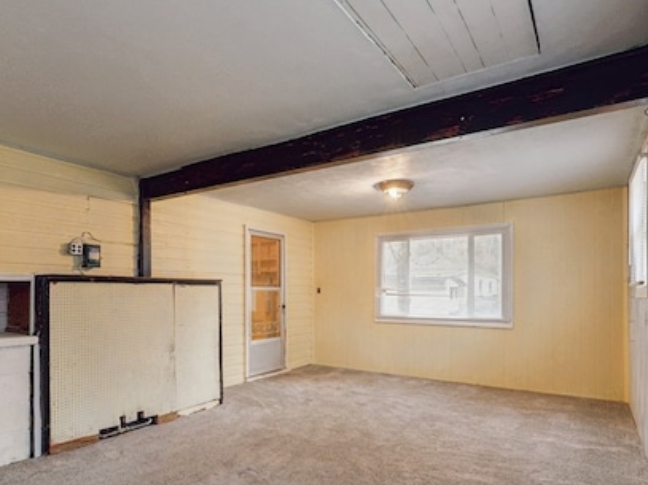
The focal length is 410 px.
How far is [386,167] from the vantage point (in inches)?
156

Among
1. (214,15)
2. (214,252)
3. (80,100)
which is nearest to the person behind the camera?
(214,15)

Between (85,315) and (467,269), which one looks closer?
(85,315)

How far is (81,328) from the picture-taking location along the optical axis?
3217 millimetres

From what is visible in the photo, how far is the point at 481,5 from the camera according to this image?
1.85 m

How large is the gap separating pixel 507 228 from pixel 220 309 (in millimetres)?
3652

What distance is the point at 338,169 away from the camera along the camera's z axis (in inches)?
157

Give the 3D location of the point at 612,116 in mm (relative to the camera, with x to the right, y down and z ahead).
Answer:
(1873, -803, 2889)

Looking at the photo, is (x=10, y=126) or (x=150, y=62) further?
(x=10, y=126)

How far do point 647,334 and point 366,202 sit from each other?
3242 mm

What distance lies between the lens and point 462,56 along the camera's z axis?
2226 millimetres

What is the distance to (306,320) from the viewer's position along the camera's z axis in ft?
21.7

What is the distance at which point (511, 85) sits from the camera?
251 cm

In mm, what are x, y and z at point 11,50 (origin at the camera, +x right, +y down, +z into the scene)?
(-1558, -947, 2084)

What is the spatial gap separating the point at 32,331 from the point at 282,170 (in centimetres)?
229

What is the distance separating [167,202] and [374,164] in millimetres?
2356

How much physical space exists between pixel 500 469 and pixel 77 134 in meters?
3.91

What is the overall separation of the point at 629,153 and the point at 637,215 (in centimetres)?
55

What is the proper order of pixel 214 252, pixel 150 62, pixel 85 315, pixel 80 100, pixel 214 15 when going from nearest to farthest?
pixel 214 15, pixel 150 62, pixel 80 100, pixel 85 315, pixel 214 252

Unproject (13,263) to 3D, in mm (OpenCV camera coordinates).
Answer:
(-2560, 179, 3284)

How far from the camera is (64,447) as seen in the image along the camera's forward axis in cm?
296

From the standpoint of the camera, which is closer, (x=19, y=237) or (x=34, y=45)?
(x=34, y=45)

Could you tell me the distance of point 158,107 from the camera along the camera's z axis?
109 inches
